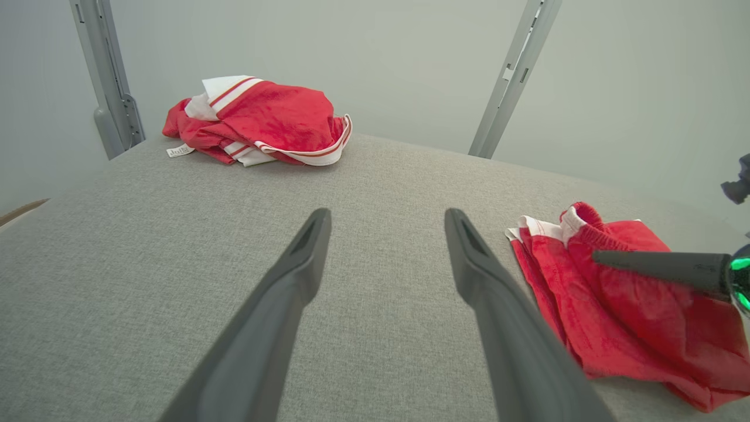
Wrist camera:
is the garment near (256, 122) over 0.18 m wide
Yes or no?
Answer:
no
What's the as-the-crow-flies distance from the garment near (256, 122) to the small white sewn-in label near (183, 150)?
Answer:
approximately 0.108 m
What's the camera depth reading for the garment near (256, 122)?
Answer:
approximately 0.334 m
